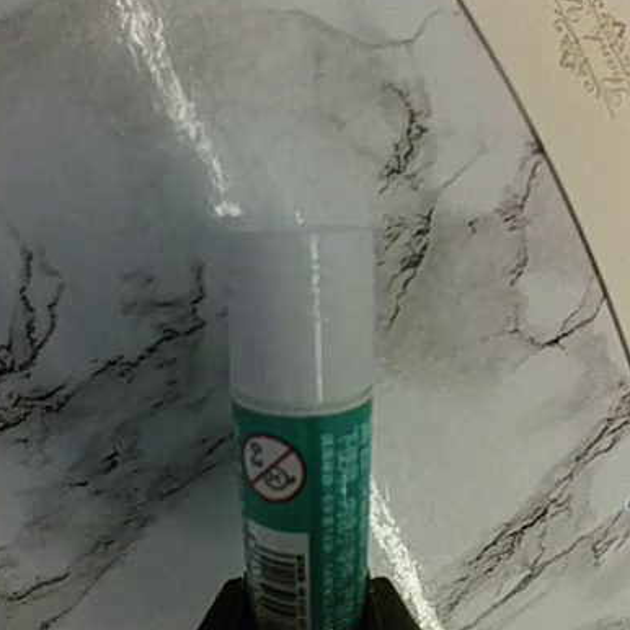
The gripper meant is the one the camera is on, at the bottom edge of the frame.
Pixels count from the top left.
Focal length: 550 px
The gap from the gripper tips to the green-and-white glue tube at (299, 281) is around 6 cm.
